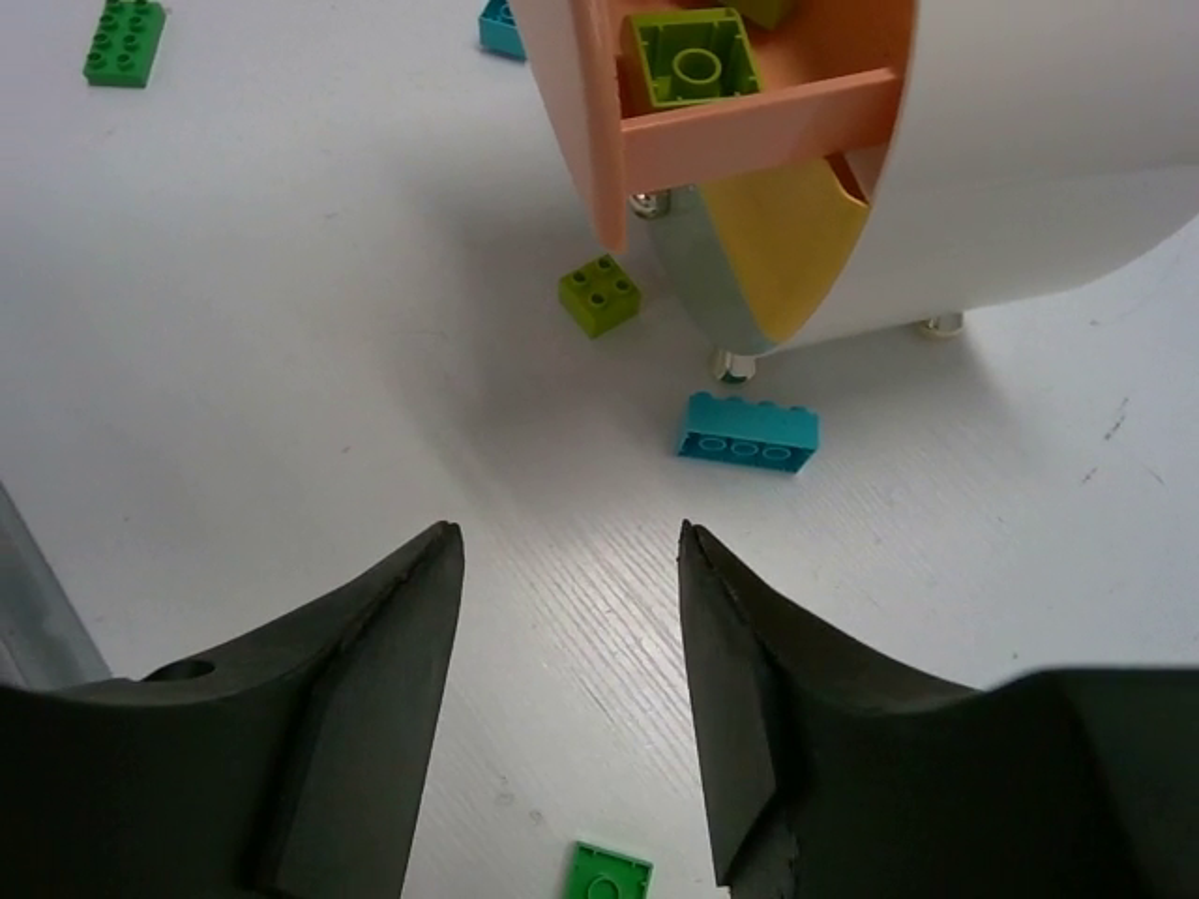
Counting items across the picture from one side, which side, left or right, should you count from for the green lego near 122,51 to be counted before the teal lego near 735,431?
A. left
B. right
-> A. left
In the camera image, which one lacks the other on its left side: the green lego near 122,51 or the green brick near 694,55?
A. the green lego
B. the green brick
-> A. the green lego
